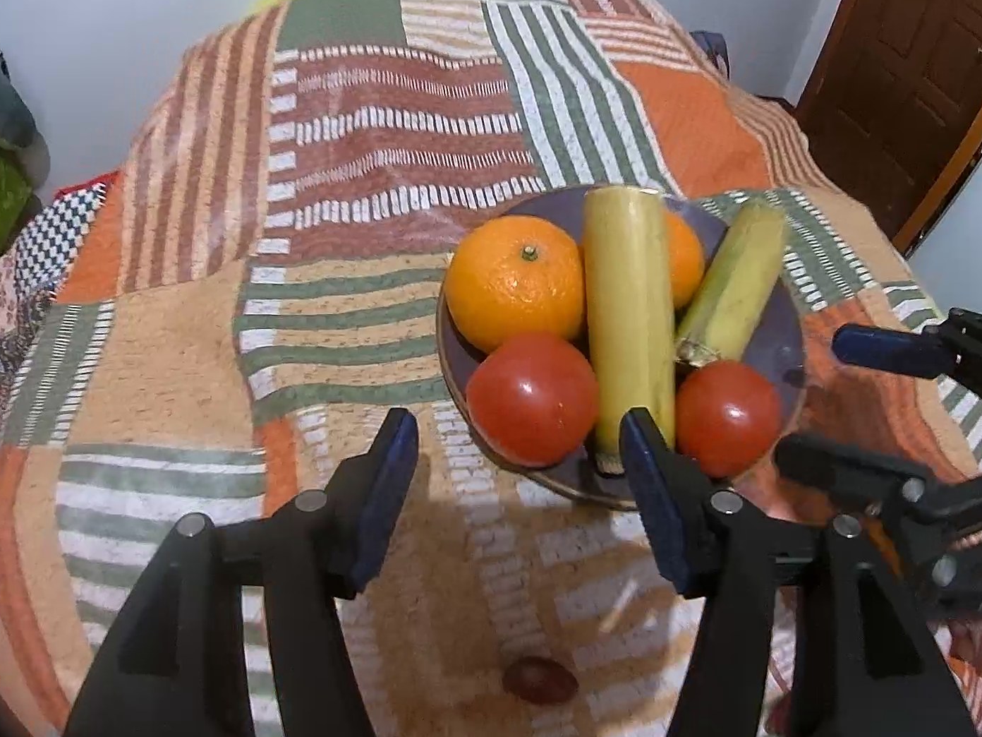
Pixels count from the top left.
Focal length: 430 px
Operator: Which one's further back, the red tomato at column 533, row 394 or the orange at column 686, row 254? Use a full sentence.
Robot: Between the red tomato at column 533, row 394 and the orange at column 686, row 254, the more distant from the lens is the orange.
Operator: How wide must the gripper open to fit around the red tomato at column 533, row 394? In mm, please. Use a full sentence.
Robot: From the image, the width of the red tomato at column 533, row 394 is estimated at 45 mm.
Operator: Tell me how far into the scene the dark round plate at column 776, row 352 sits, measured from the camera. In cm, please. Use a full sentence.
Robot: From where the picture was taken, the dark round plate at column 776, row 352 is about 19.7 cm away.
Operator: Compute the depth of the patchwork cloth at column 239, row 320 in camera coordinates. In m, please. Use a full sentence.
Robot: The patchwork cloth at column 239, row 320 is at a depth of 0.191 m.
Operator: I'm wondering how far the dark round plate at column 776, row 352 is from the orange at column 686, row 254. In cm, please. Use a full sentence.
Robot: The distance from the orange at column 686, row 254 to the dark round plate at column 776, row 352 is 7.2 cm.
